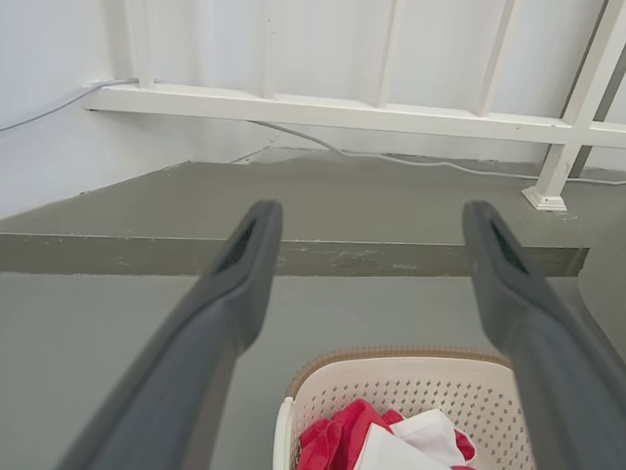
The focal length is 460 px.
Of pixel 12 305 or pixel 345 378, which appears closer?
pixel 345 378

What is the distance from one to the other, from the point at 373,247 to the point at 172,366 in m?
0.700

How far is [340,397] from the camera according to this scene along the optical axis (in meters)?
0.532

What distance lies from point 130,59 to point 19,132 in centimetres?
19.1

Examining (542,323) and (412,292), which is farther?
(412,292)

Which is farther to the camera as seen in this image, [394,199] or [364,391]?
[394,199]

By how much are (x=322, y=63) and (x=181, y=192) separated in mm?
406

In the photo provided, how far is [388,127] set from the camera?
76.7 cm

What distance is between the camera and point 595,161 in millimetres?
1052

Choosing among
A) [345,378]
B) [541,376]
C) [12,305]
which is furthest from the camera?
[12,305]

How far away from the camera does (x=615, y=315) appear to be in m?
0.570

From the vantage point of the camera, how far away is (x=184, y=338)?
73 millimetres

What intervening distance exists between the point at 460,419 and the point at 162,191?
1.966 feet

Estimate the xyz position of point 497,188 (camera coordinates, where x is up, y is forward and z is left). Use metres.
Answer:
(0.101, 0.946, -0.401)

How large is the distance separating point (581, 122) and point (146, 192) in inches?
31.73

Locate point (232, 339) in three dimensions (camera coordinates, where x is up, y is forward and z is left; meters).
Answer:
(-0.017, 0.079, 0.013)

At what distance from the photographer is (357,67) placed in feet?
3.137

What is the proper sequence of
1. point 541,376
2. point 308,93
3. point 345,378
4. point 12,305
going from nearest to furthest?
point 541,376 → point 345,378 → point 12,305 → point 308,93

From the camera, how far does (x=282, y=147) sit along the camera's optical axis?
3.327ft

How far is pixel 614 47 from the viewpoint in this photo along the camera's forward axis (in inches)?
27.97

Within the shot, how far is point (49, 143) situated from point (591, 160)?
1142 mm

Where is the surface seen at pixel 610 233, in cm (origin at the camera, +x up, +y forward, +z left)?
(0.0, 59.0, -41.2)

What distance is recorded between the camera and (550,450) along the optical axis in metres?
0.062
